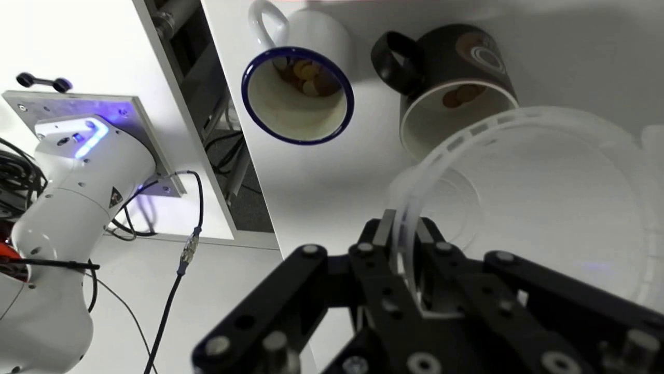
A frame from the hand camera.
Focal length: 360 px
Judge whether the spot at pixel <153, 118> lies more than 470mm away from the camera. Yes
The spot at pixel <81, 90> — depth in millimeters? 619
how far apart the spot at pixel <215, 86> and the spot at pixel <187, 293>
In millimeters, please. 1574
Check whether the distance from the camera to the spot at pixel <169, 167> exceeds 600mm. Yes
